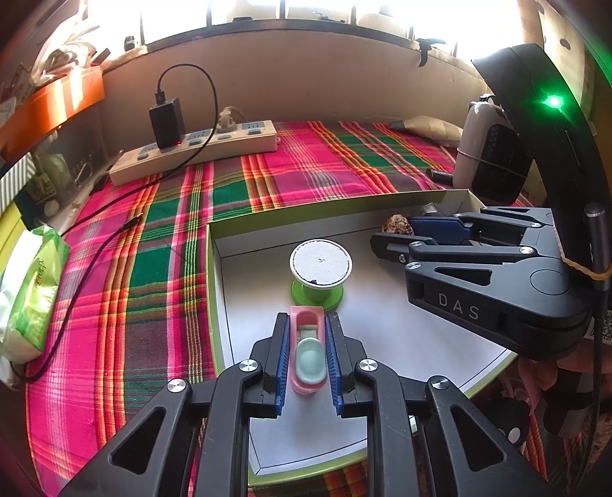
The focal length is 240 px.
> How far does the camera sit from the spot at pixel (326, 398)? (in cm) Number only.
11
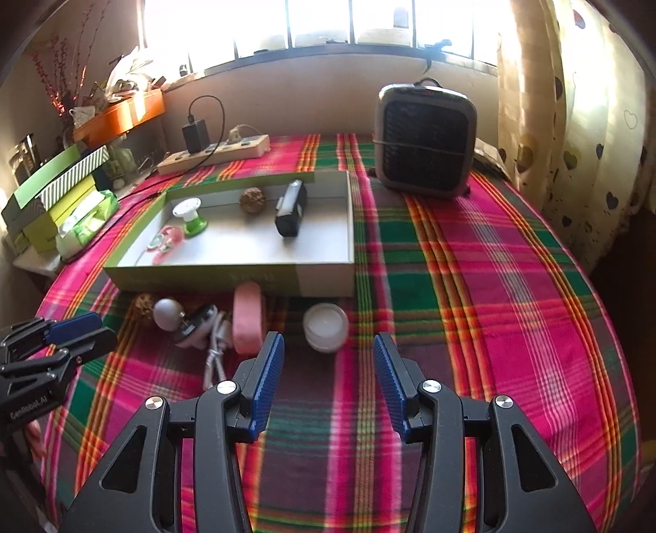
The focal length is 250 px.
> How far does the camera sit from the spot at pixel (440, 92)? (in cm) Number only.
19
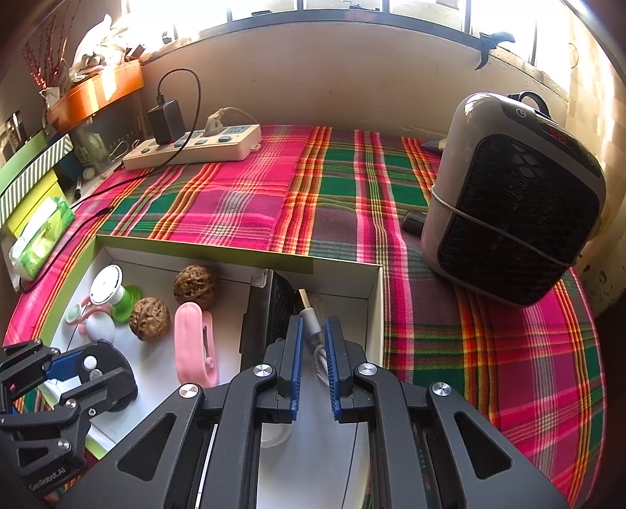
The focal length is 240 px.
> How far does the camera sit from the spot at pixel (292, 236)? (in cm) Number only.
19
